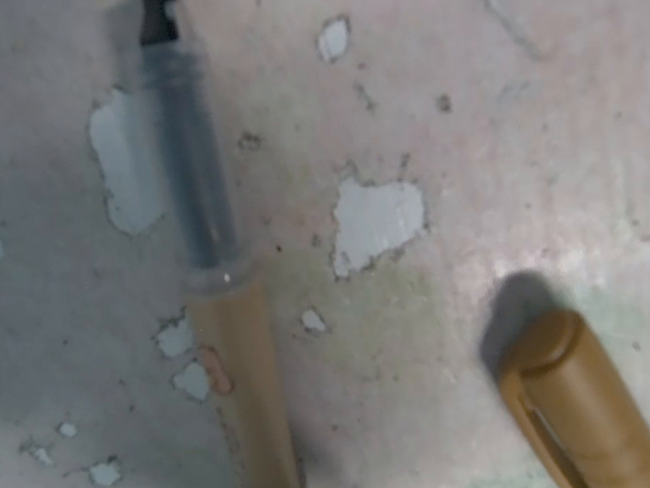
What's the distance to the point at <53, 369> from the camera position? The distance from the camera to the point at <53, 369> is 0.083 metres.
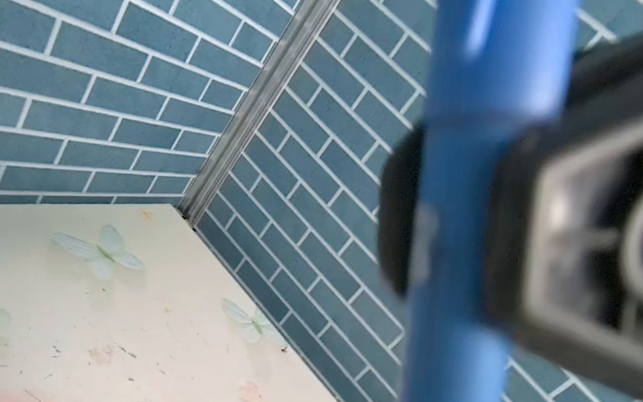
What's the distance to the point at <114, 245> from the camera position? The distance from the camera to the point at <114, 245> is 0.585 metres.
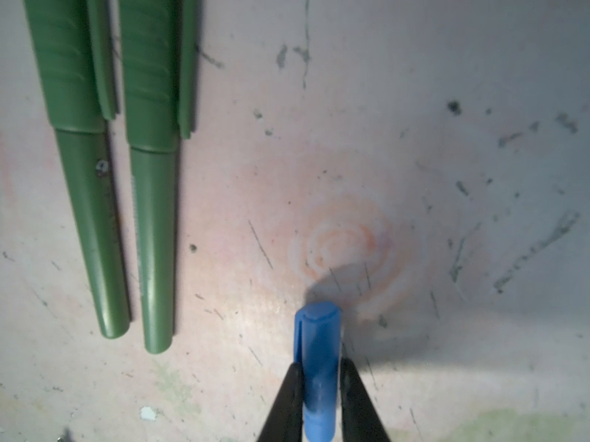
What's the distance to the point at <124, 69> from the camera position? The distance from the camera to the point at <124, 69> is 0.075 metres.
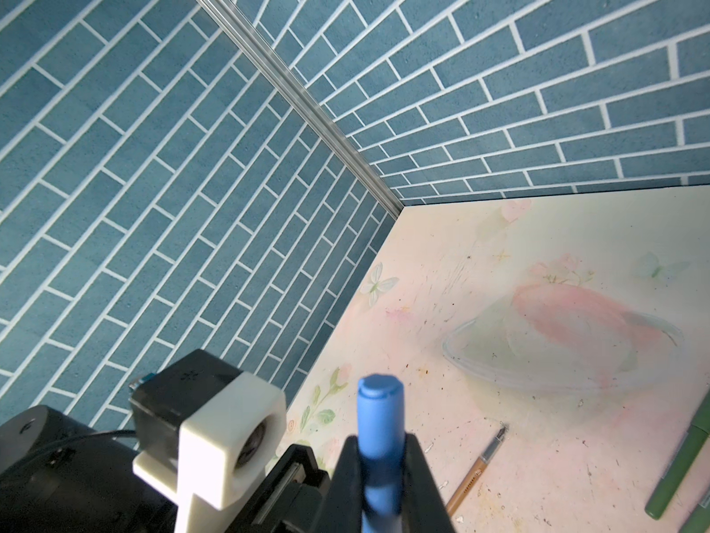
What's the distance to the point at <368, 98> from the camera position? The distance from the camera to the point at <368, 98> is 0.562 metres.
